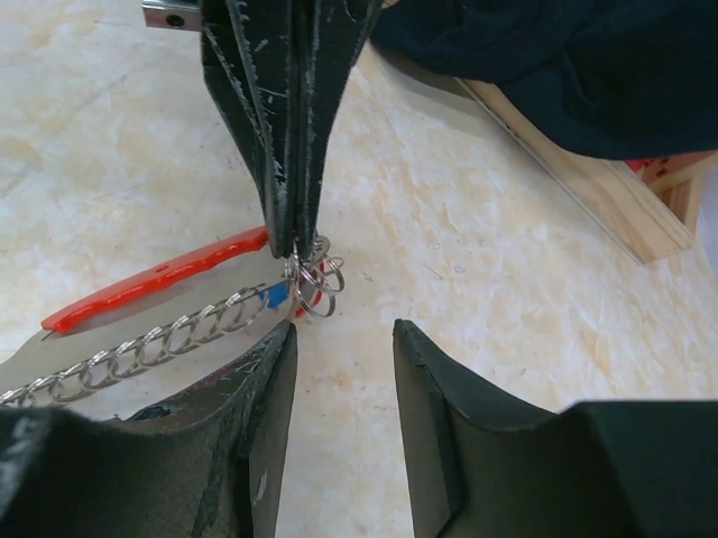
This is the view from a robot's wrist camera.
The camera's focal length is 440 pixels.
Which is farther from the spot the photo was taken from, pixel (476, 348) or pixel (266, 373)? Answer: pixel (476, 348)
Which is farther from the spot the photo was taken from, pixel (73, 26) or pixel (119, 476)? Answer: pixel (73, 26)
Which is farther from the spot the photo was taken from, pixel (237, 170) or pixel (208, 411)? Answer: pixel (237, 170)
